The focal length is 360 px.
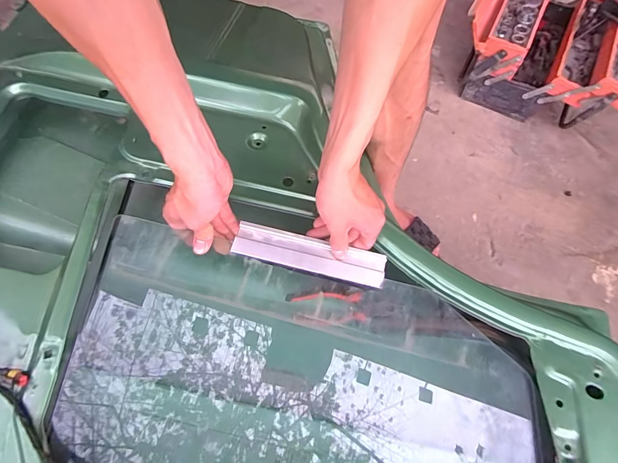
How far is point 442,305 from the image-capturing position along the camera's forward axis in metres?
0.467

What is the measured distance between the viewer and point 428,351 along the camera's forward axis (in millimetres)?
450

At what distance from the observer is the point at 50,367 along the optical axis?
0.430 meters

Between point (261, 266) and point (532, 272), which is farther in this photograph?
point (532, 272)

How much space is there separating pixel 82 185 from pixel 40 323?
0.240 meters

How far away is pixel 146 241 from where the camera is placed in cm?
48.5

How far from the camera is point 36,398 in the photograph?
0.415m

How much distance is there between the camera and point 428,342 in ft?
1.492

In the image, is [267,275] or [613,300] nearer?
[267,275]

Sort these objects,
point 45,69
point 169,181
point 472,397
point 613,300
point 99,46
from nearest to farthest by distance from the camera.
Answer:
point 99,46 < point 472,397 < point 169,181 < point 45,69 < point 613,300

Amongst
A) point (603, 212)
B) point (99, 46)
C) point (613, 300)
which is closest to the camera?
point (99, 46)

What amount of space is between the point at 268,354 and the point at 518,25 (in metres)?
1.014

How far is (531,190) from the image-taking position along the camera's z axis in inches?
36.99

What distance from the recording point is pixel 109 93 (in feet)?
1.945

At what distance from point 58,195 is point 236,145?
0.983 feet

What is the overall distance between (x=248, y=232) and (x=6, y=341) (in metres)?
0.326

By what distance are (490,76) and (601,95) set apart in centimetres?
25.9

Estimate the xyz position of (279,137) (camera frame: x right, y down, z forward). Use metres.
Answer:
(-0.046, -0.147, 0.567)

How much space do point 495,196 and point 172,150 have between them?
2.702 ft

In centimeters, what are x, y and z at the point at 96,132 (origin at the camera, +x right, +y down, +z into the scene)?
(-37.3, -17.4, 63.7)

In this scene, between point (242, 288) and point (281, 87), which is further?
point (281, 87)

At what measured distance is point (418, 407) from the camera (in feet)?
1.433

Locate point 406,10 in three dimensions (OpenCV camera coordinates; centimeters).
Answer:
(9.0, -20.3, 33.5)
